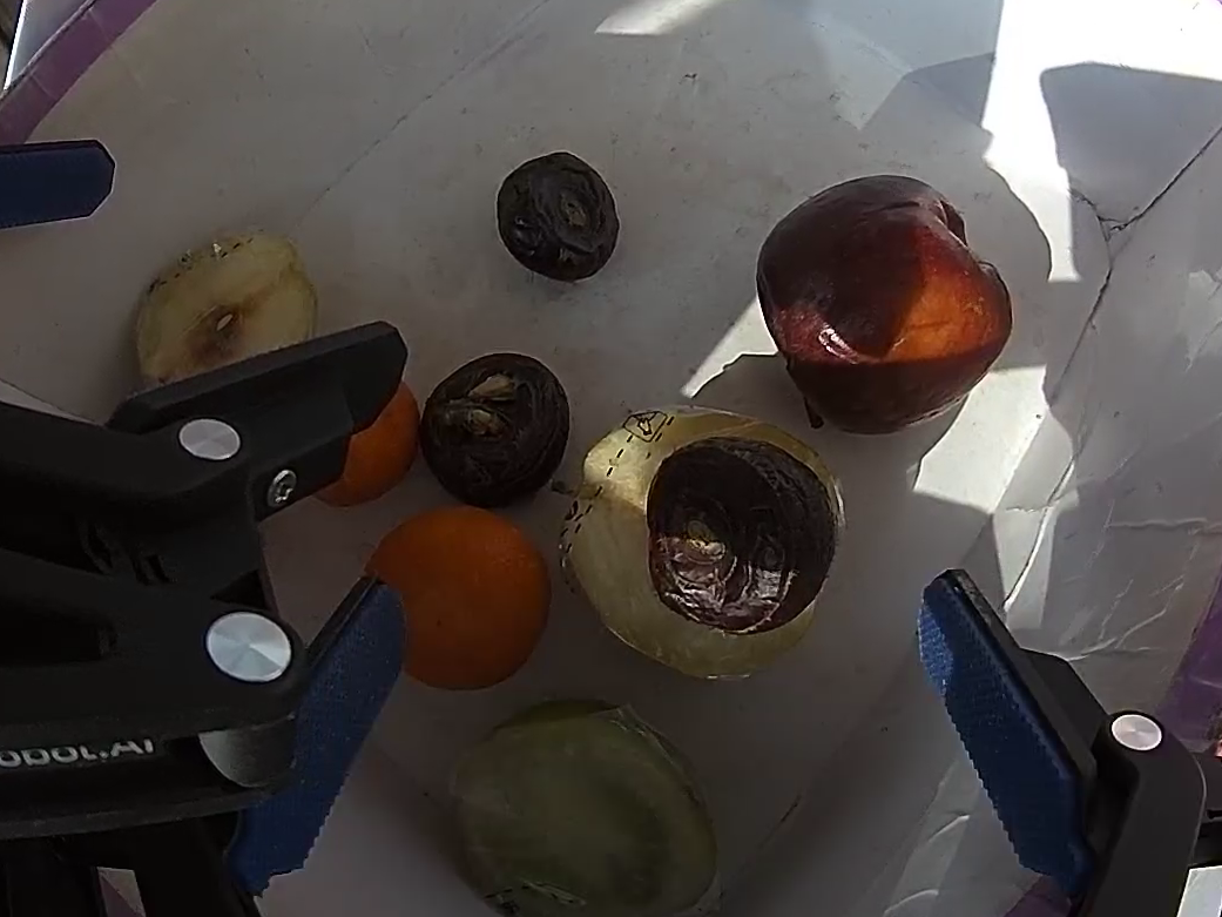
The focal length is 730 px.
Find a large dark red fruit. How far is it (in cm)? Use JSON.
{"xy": [880, 317], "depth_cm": 15.6}
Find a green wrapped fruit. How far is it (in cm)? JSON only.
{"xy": [586, 823], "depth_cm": 13.5}
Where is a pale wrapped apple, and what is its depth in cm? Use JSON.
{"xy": [223, 308], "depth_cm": 17.8}
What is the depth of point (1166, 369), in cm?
15.0
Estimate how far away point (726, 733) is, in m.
0.176
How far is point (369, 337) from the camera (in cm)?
10.0
